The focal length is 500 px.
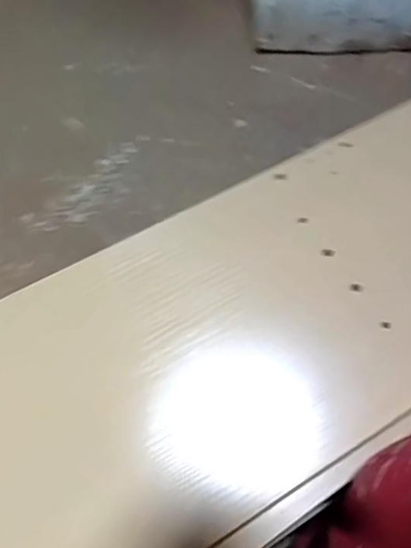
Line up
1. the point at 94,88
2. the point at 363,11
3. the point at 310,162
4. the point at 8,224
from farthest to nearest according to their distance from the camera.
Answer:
the point at 94,88, the point at 363,11, the point at 8,224, the point at 310,162

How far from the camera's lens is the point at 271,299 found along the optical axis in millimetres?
359

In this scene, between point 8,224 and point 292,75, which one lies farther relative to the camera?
point 292,75

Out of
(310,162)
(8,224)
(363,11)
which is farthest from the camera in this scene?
(363,11)

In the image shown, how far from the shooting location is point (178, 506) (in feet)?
1.082

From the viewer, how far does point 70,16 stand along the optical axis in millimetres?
680

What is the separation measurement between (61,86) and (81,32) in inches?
3.09

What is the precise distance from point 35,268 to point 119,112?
25.1cm

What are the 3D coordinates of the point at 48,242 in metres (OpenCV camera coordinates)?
(-0.168, -0.034, 0.535)

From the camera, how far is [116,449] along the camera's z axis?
335 mm

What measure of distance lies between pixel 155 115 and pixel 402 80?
33.4 cm

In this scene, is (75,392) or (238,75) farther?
(238,75)

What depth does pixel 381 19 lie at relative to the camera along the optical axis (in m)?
0.610

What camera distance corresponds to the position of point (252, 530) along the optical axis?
295 mm

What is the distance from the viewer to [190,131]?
1.980ft

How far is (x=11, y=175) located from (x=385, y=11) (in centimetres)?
49.1

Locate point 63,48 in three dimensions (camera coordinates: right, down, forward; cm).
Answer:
(-19.6, -31.0, 68.2)

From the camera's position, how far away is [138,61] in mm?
648

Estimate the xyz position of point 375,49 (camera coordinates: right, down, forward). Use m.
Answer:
(0.223, -0.295, 0.650)

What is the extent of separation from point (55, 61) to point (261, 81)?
287mm

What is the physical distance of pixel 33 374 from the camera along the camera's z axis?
13.04 inches

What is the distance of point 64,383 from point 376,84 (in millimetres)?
559
